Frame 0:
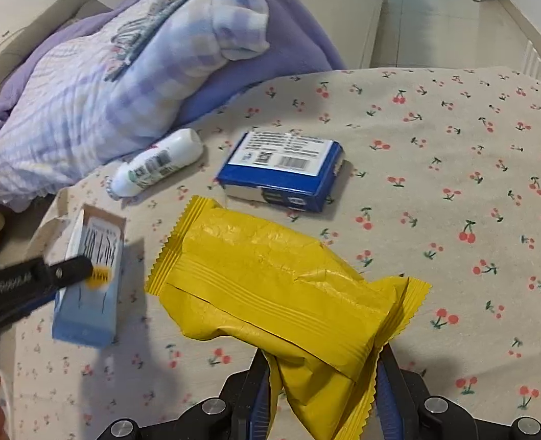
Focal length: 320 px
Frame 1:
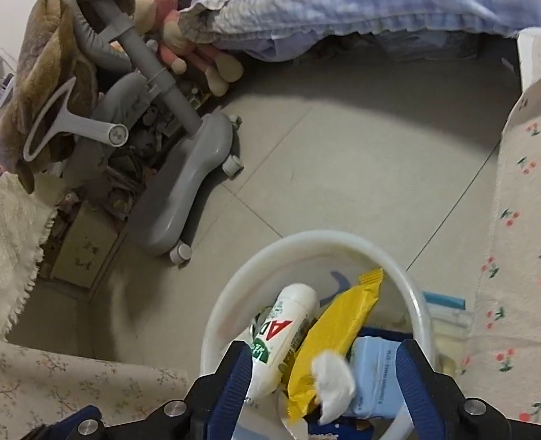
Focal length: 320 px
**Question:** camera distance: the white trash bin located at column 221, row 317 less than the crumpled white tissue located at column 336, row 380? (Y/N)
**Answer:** N

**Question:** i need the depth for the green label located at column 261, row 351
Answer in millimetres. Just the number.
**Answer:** 236

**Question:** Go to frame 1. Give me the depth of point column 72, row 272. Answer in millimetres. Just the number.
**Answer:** 1376

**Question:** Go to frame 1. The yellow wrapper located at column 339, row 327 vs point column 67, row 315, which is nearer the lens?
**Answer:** yellow wrapper located at column 339, row 327

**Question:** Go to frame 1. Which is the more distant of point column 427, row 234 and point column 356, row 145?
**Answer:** point column 356, row 145

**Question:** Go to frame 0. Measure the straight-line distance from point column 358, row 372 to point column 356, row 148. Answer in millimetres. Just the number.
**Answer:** 215

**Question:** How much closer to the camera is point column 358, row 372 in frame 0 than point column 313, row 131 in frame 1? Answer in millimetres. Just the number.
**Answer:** 776

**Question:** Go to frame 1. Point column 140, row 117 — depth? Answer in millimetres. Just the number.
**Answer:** 1540

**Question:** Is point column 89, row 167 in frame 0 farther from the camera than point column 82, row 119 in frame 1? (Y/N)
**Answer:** N

